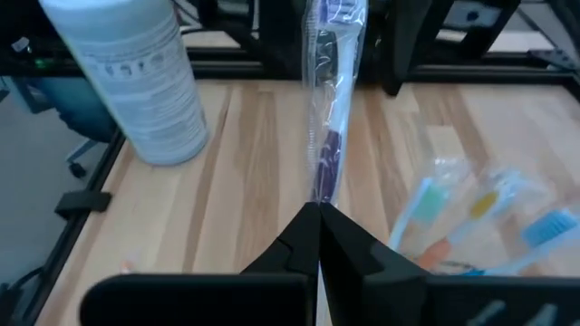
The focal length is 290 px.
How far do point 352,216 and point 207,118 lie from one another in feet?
0.88

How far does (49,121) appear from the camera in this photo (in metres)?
1.63

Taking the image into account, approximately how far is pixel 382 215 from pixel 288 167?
136 mm

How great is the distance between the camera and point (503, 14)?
0.16 m

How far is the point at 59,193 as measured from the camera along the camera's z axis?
4.422ft

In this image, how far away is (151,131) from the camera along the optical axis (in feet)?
1.15

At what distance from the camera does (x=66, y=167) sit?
56.39 inches

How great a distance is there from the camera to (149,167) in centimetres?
40.5

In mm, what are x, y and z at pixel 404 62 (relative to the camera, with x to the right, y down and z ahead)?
(46, -41, 119)

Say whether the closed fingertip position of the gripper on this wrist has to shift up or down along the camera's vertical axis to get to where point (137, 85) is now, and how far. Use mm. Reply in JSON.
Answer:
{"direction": "up", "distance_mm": 100}

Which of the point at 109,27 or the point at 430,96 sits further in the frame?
the point at 430,96

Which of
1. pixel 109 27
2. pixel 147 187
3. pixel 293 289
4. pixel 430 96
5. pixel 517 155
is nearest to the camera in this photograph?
pixel 293 289

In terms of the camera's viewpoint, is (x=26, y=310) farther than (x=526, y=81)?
No

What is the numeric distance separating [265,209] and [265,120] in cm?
15.6

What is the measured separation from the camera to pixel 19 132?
5.181 feet

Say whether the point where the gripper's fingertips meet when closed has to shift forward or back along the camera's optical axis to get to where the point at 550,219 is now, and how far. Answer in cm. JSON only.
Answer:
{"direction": "forward", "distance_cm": 4.8}

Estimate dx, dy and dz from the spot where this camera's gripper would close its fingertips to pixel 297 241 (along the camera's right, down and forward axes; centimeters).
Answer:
(-0.9, 0.1, -3.6)

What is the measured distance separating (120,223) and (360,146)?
1.084 feet

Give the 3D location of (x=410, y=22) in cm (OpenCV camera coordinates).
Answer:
(5.3, -6.3, 12.9)

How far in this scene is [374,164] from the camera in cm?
40.9

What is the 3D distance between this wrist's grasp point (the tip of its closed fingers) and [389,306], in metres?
0.06

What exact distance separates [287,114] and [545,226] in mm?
359

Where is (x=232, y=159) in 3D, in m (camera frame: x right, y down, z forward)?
(-0.081, -0.007, 0.413)

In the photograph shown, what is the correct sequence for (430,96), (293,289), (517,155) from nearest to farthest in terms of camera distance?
(293,289) → (517,155) → (430,96)

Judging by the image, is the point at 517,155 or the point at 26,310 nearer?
the point at 26,310

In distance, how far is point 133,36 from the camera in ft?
0.88

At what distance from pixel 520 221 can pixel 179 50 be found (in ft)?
1.47
